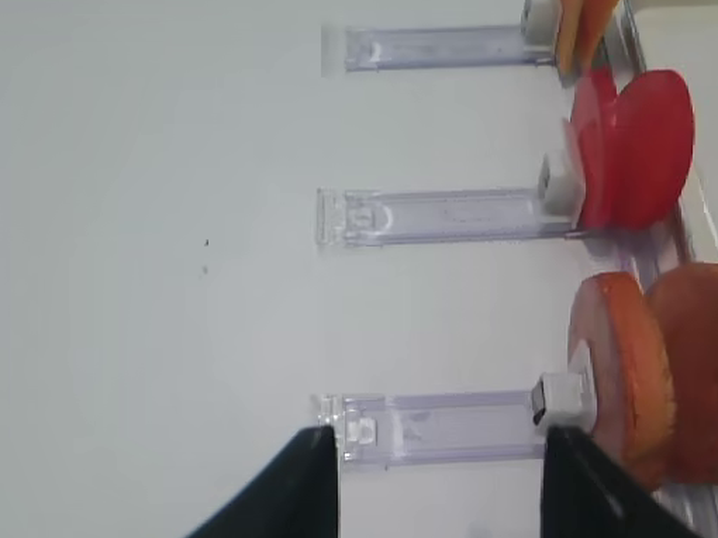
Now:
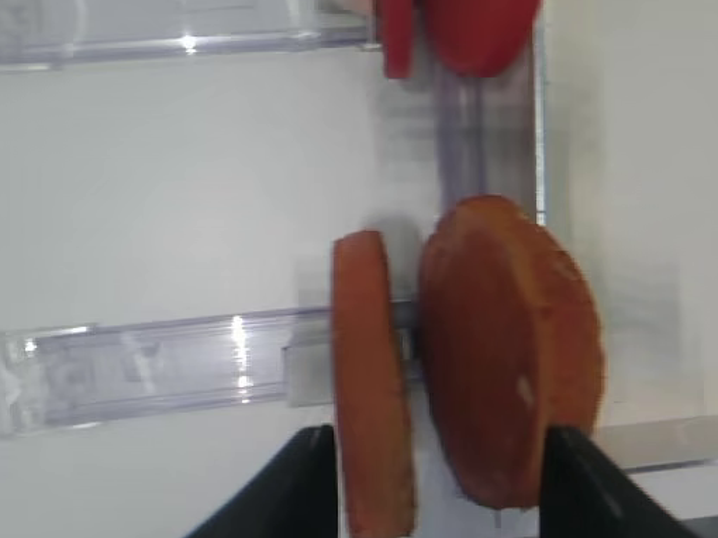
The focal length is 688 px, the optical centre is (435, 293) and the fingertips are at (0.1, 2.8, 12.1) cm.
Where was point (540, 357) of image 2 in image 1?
out of view
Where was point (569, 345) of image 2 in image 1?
out of view
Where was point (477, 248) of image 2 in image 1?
[682, 281]
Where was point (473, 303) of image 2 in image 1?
[683, 320]
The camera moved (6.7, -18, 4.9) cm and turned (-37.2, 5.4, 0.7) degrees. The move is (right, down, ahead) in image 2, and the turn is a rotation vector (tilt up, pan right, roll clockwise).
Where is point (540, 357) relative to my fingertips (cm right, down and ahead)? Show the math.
Same point in image 1: out of view, so can't triangulate
Depth by eye ≈ 17.3 cm
Right of the camera = (x - centre x) · depth / focal length = (540 - 435) · 17.3 / 688 = 2.6 cm
Down from the camera = (y - centre y) · depth / focal length = (357 - 293) · 17.3 / 688 = 1.6 cm
Offset = (right, down, depth) - fingertips = (2.6, 1.6, 17.3) - (0.1, 2.8, 12.1) = (2.5, -1.2, 5.2) cm
Between the fingers? no
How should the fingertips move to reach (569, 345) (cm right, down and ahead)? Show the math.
Same point in image 1: out of view, so can't triangulate
Depth by eye ≈ 17.3 cm
Right of the camera = (x - centre x) · depth / focal length = (569 - 435) · 17.3 / 688 = 3.4 cm
Down from the camera = (y - centre y) · depth / focal length = (345 - 293) · 17.3 / 688 = 1.3 cm
Offset = (right, down, depth) - fingertips = (3.4, 1.3, 17.3) - (0.1, 2.8, 12.1) = (3.3, -1.5, 5.2) cm
Between the fingers? no
